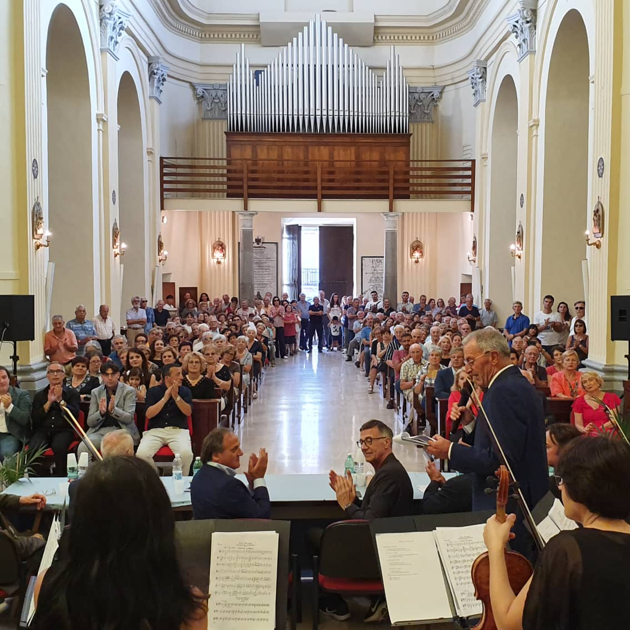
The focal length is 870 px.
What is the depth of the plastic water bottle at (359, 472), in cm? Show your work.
Opposite edges: (358, 446), (357, 496)
Physical size ≈ 32.2 cm
Size in pixels = sqrt((358 - 357)^2 + (496 - 446)^2) = 50 px
Depth = focal length * physical size / size in pixels = 870 * 32.2 / 50 = 560.3 cm
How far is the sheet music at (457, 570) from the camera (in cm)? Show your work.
Opposite edges: (461, 526), (469, 618)
Physical size ≈ 38.3 cm
Size in pixels = sqrt((469 - 461)^2 + (618 - 526)^2) = 92 px
Depth = focal length * physical size / size in pixels = 870 * 38.3 / 92 = 362.2 cm
